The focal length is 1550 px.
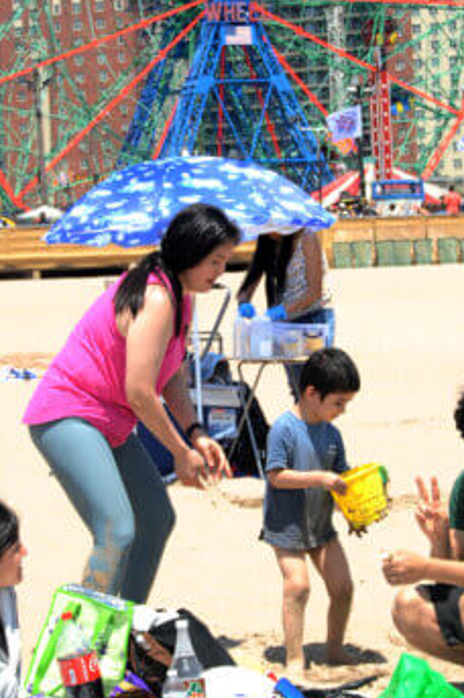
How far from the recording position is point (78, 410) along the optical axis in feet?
13.3

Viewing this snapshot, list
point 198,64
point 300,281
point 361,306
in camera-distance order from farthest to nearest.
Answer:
point 198,64 > point 361,306 > point 300,281

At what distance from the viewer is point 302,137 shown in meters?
43.9

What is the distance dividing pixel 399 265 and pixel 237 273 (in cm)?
287

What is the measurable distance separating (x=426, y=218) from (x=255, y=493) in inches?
826

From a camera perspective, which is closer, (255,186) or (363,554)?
(363,554)

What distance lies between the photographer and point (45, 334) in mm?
15927

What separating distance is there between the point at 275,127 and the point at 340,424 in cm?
3566

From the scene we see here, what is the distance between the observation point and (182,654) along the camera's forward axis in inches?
158

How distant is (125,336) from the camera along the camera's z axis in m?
4.02

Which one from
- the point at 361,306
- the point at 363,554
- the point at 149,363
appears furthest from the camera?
the point at 361,306

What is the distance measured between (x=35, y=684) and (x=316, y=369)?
3.86 ft

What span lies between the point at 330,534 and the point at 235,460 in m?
3.00

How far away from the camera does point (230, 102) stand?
4364 cm

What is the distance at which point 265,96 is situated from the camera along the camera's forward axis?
43.0 metres

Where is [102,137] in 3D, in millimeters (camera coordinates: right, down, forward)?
(-3606, -5906, 43042)

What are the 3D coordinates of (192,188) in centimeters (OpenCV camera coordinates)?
(-20, -82, 784)

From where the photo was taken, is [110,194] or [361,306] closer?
[110,194]

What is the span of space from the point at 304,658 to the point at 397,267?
21.9m

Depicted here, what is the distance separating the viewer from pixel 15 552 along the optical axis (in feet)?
11.2

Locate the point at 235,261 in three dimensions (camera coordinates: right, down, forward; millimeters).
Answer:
(57, -1646, 29090)

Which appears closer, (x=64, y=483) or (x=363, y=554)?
(x=64, y=483)

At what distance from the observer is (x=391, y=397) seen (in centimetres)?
1022
